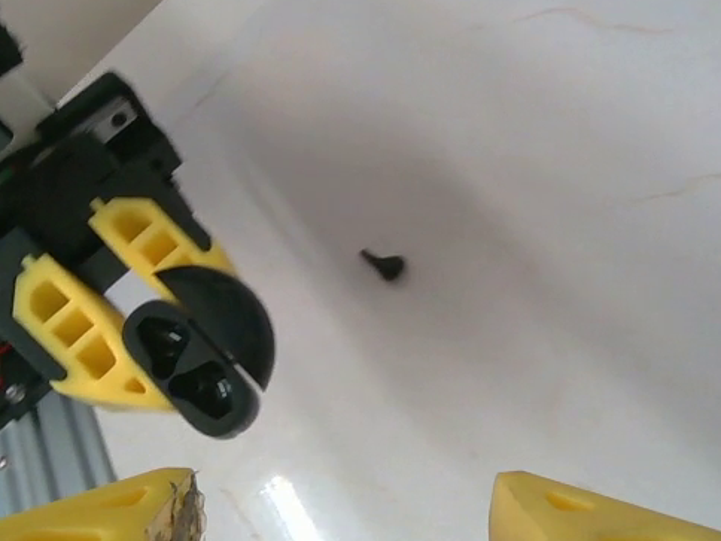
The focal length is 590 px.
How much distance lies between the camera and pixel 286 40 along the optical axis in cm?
49.6

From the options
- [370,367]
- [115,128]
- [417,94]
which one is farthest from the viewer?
[417,94]

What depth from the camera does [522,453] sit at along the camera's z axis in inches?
10.56

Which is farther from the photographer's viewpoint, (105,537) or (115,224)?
(115,224)

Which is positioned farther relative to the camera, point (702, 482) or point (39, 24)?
point (39, 24)

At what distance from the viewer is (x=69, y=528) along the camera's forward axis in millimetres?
68

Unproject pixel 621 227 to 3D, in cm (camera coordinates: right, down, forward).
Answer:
(13.1, -2.2, 29.8)

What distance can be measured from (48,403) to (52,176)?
0.30m

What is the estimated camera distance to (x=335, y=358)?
333 millimetres

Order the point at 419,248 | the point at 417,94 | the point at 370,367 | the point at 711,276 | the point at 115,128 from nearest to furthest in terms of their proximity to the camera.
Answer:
the point at 115,128 → the point at 711,276 → the point at 370,367 → the point at 419,248 → the point at 417,94

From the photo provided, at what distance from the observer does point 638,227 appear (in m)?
0.29

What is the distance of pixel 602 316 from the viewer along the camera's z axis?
0.28m

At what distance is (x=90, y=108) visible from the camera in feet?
0.64

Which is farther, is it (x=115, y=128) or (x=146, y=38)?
(x=146, y=38)

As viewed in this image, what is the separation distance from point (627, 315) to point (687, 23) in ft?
0.59

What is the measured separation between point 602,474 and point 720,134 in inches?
7.04

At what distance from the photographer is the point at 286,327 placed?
1.174 ft

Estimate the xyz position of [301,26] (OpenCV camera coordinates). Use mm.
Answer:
(-50, -207, 496)

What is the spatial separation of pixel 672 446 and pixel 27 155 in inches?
10.70

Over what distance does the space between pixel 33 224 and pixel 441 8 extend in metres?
0.34

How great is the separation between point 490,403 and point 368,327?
0.08 metres

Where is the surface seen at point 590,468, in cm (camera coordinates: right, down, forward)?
(10.0, 8.6, 25.4)

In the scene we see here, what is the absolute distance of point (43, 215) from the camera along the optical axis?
18.7 cm
